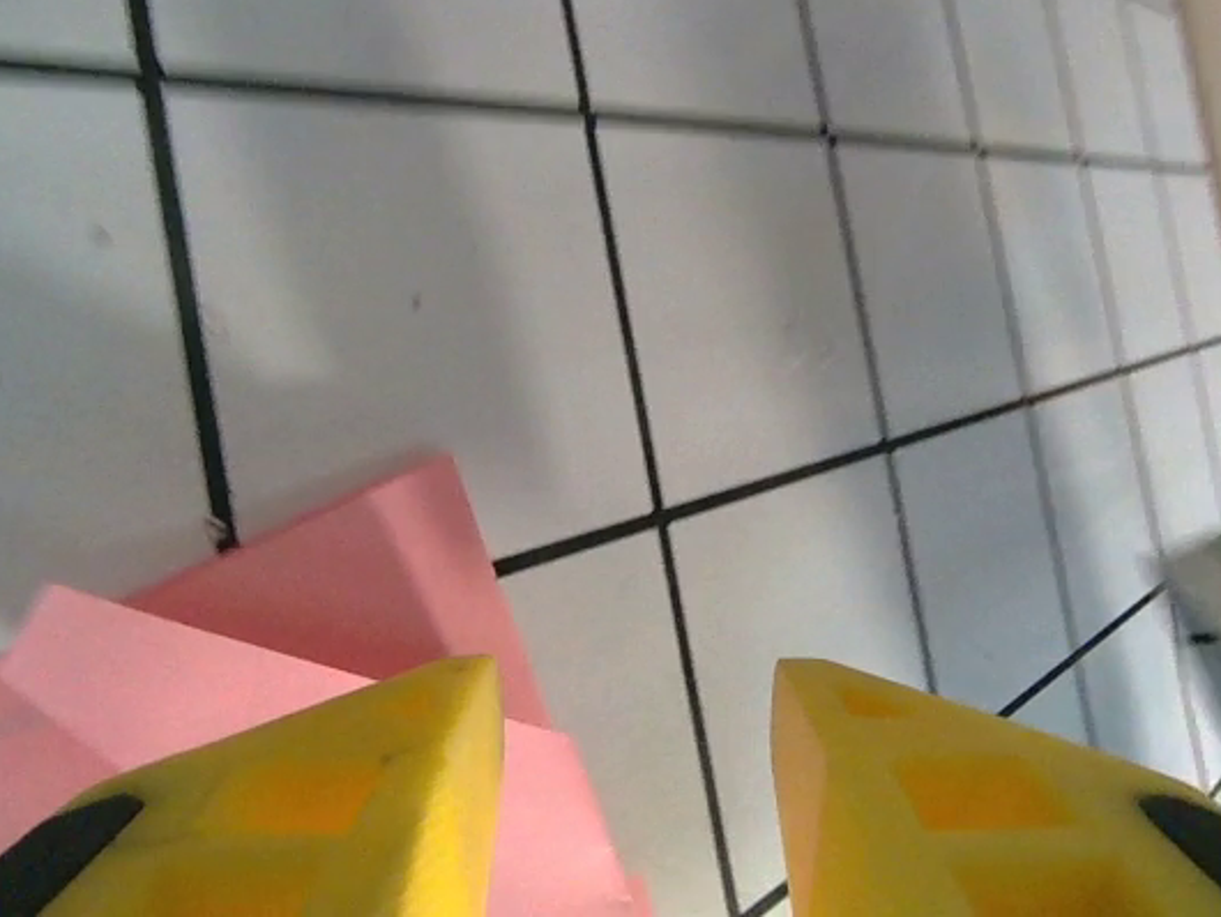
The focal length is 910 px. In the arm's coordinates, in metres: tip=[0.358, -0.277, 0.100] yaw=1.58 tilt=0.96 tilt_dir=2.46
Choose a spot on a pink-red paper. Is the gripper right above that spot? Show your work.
Pink-red paper: at (104, 687)
Spot straight below the gripper: (292, 648)
Error right in the picture ≈ -0.029 m
Error up in the picture ≈ -0.005 m
Picture right, in the arm's axes = (cos(yaw), sin(yaw)) = (cos(1.58), sin(1.58)) = (-0.009, 1.000)
Picture up, in the arm's axes = (-sin(yaw), cos(yaw)) = (-1.000, -0.009)
Move = error right × picture right + error up × picture up = -0.029 × (-0.009, 1.000) + (-0.005) × (-1.000, -0.009) = (0.005, -0.029) m
New position = tip + move = (0.358, -0.277) + (0.005, -0.029) = (0.363, -0.306) m
Distance to move = √(0.005² + (-0.029)²) = 0.029 m
Lined up (within 0.02 m)? 0.029 ≥ 0.02, so no
